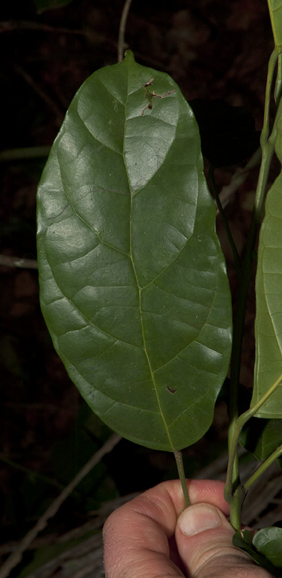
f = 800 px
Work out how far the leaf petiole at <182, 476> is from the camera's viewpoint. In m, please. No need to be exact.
That's 0.30 metres.
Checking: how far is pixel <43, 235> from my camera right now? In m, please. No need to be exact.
Approximately 0.27 metres.
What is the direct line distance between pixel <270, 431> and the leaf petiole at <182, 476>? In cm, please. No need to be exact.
Around 4 centimetres.
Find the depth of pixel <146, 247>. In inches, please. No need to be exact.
I'd say 10 inches.
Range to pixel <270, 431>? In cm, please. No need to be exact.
Depth: 31 centimetres.
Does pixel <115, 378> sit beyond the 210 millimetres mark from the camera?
yes
